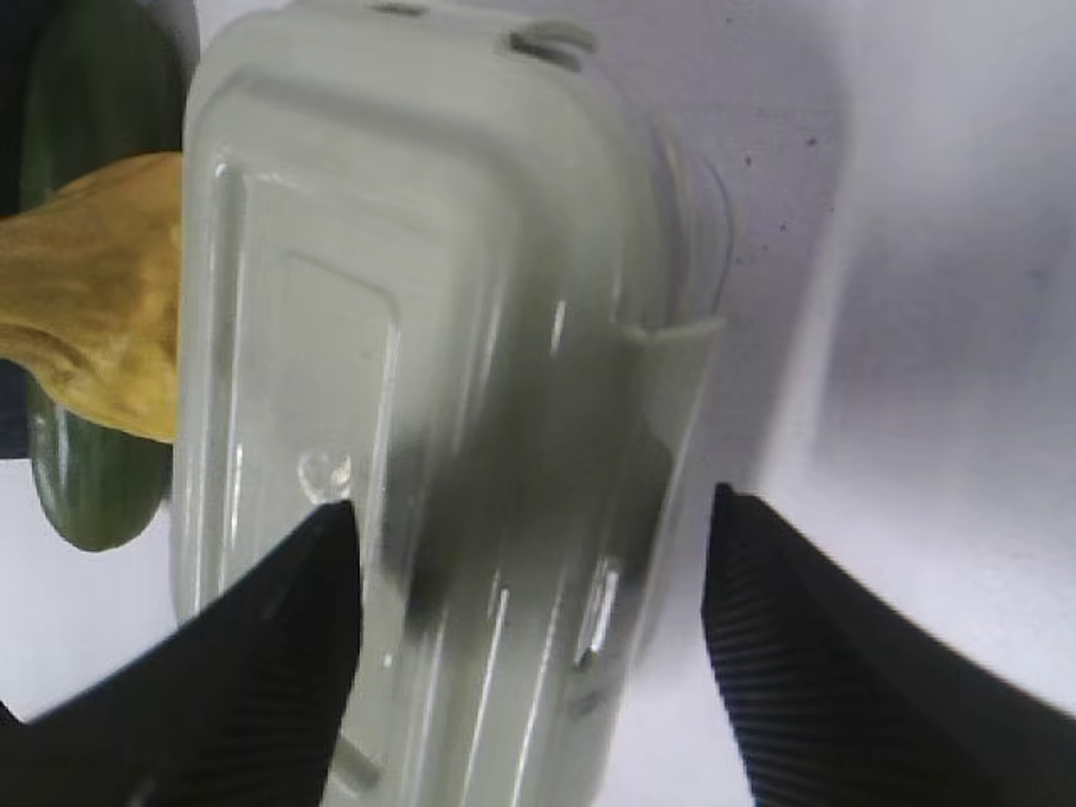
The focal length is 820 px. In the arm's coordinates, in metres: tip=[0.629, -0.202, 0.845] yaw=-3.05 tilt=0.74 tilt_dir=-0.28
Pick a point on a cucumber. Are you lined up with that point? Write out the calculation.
Cucumber: at (106, 91)
Where the gripper would land if it went straight down: (534, 546)
Error right in the image ≈ -0.175 m
Error up in the image ≈ 0.082 m
Image right, in the arm's axes = (cos(yaw), sin(yaw)) = (cos(-3.05), sin(-3.05)) = (-0.996, -0.091)
Image up, in the arm's axes = (-sin(yaw), cos(yaw)) = (0.091, -0.996)
Move = error right * image right + error up * image up = -0.175 * (-0.996, -0.091) + 0.082 * (0.091, -0.996) = (0.182, -0.066) m
Goal = tip + move = (0.629, -0.202) + (0.182, -0.066) = (0.811, -0.268) m
Length of the move = sqrt(0.182^2 + (-0.066)^2) = 0.194 m
Lined up (within 0.02 m)? 0.194 >= 0.02, so no
